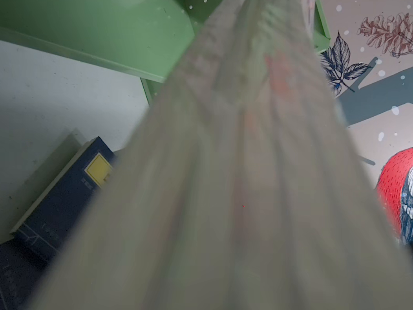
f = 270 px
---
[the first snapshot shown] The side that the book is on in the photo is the left.
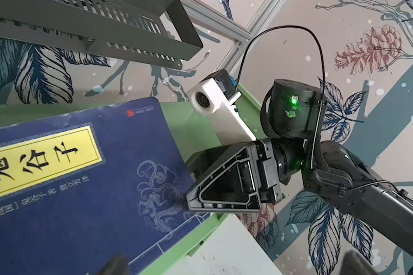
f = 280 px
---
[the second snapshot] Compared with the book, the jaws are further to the right in the image.
